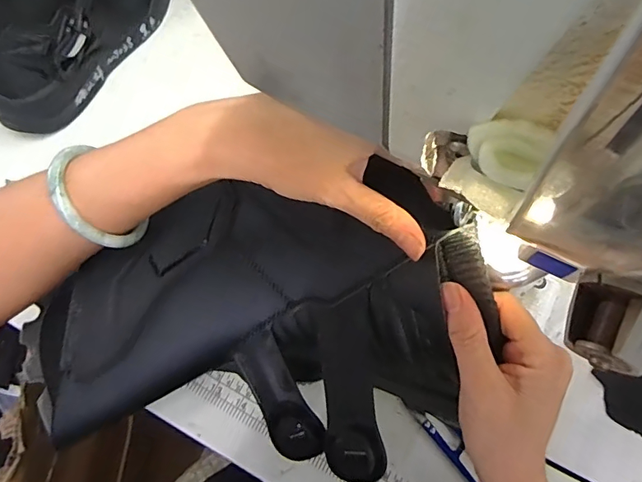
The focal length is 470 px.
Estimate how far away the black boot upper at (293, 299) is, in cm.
28.4
